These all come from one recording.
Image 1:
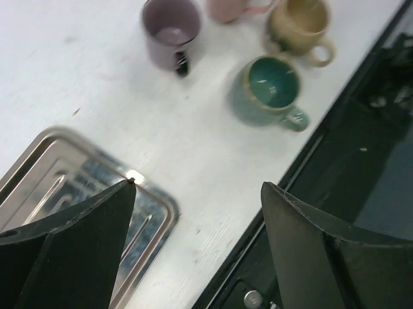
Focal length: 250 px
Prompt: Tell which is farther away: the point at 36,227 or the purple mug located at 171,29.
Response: purple mug located at 171,29

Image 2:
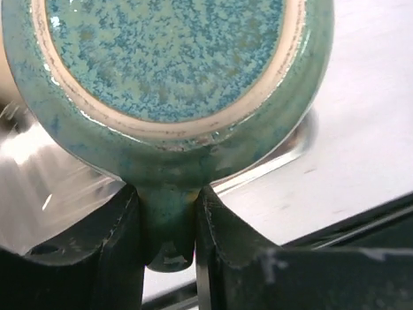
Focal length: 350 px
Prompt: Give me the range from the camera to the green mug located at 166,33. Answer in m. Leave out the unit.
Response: 0.095

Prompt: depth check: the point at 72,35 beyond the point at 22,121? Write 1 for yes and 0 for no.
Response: 0

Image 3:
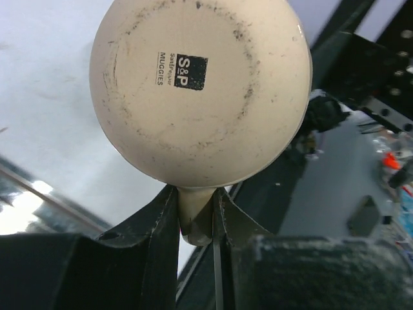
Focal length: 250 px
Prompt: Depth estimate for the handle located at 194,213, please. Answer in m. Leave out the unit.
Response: 0.094

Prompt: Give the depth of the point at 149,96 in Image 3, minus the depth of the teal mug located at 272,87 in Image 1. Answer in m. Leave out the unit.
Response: -0.362

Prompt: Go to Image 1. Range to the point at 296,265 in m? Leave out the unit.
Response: 0.091

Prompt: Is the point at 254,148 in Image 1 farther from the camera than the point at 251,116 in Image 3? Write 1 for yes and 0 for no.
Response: 1

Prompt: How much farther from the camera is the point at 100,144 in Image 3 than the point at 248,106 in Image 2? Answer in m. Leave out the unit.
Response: 0.312

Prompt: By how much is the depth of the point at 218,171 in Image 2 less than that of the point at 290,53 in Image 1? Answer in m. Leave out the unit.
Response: 0.343

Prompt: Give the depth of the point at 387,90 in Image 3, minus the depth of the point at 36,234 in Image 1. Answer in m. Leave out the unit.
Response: 0.135

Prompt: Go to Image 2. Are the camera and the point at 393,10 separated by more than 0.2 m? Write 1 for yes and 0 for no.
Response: 1

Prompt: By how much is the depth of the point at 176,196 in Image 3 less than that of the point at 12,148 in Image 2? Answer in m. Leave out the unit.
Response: 0.219

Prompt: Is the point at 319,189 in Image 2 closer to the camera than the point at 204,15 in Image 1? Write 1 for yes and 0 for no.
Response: 1

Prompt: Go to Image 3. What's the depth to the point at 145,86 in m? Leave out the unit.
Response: 0.092

